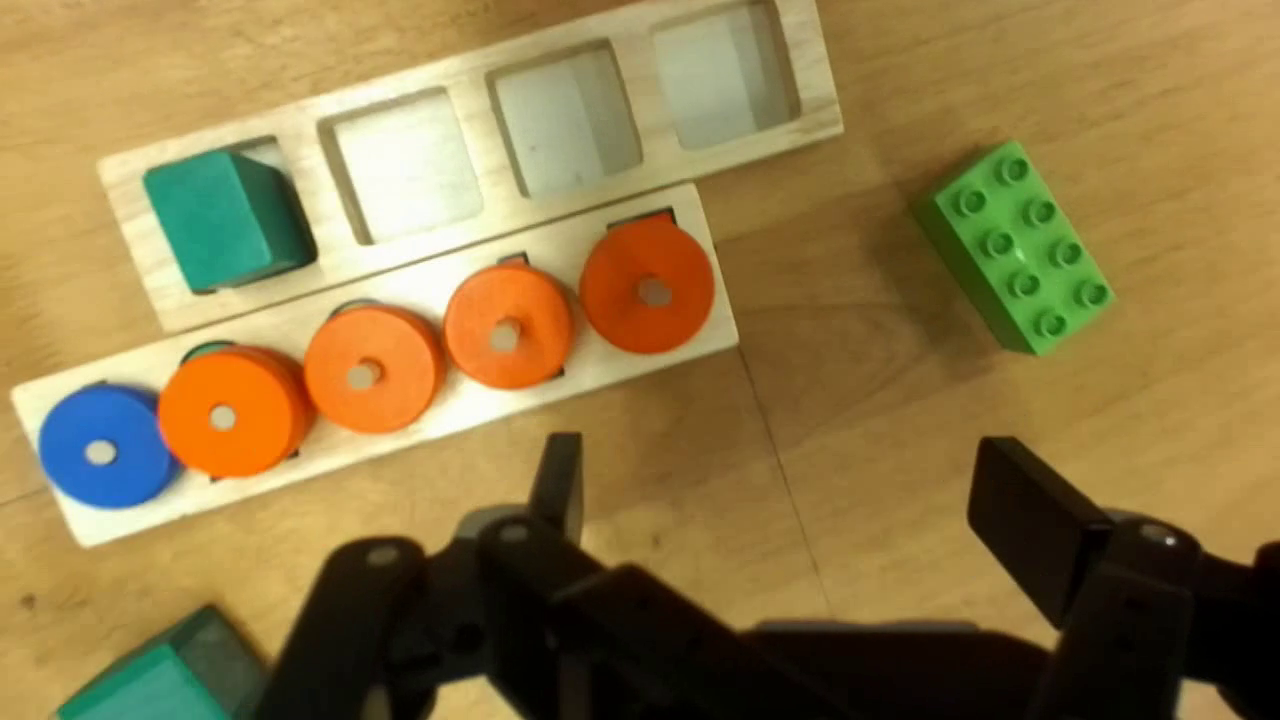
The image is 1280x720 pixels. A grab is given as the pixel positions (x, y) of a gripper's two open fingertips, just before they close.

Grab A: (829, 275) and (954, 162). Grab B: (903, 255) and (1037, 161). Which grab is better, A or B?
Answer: B

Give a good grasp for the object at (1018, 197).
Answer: [[932, 299], [1064, 200]]

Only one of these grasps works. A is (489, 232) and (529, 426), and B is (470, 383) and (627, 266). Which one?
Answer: A

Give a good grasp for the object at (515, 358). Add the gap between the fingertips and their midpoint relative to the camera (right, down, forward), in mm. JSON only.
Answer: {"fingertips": [[490, 233], [545, 420]], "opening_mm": 57, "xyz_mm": [-37, -11, 217]}

